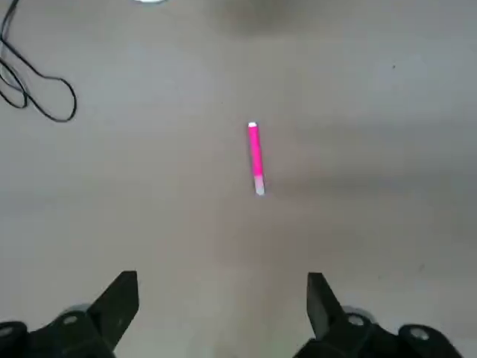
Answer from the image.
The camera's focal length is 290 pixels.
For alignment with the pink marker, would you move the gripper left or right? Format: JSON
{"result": "right"}
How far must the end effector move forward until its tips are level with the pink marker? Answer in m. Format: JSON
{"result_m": 0.377}
